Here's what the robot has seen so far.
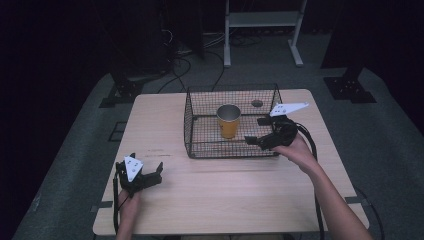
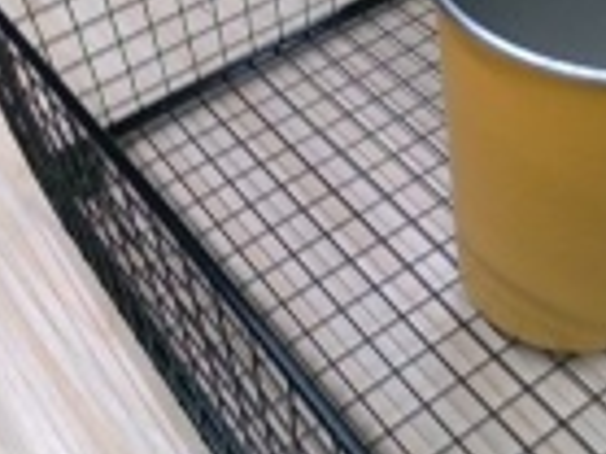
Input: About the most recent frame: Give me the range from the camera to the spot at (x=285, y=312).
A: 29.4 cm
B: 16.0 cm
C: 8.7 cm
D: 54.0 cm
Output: A: 29.4 cm
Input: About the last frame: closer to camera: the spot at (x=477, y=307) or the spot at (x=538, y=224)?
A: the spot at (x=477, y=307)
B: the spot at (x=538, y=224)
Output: B: the spot at (x=538, y=224)
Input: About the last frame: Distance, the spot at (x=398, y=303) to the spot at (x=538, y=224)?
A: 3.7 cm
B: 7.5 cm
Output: B: 7.5 cm
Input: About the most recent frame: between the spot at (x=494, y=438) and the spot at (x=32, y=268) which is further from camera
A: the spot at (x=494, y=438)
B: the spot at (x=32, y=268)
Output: B: the spot at (x=32, y=268)
